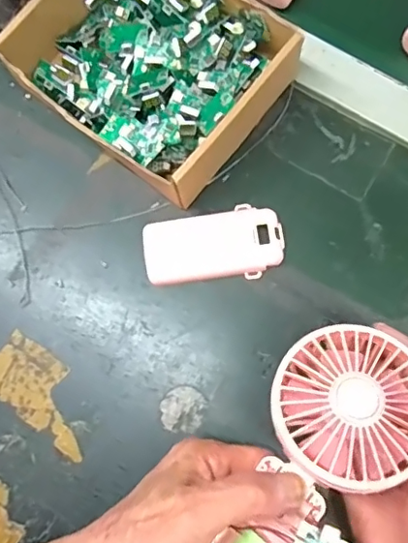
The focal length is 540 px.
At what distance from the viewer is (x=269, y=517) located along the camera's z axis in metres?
0.26

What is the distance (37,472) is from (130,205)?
0.622ft

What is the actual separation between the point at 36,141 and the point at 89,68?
0.07 m

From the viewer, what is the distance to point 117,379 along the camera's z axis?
366 millimetres

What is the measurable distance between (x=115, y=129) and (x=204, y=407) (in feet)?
0.65

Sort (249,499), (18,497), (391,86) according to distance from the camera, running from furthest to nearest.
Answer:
(391,86) > (18,497) > (249,499)

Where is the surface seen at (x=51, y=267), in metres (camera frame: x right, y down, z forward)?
(-0.107, -0.003, 0.385)

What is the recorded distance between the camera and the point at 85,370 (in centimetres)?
36.9

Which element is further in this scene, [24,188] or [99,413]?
[24,188]

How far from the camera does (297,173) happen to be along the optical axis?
1.270ft

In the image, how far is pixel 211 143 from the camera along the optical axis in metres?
0.34

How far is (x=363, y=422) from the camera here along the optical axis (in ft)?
0.92

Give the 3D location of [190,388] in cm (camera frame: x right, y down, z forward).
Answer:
(-0.9, 7.9, 36.3)

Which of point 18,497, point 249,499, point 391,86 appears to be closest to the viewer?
point 249,499

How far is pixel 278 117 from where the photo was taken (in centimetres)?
39.5

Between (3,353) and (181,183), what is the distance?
16.9 cm

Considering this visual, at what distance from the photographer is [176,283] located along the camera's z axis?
1.209ft

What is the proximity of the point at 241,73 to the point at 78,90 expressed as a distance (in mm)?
120

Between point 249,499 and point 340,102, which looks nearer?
point 249,499

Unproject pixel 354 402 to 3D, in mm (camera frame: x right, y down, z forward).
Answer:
(81, 70, 285)

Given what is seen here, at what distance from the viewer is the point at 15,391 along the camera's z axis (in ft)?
1.21

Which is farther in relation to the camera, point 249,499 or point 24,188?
point 24,188

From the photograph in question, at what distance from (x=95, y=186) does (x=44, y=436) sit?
6.93 inches
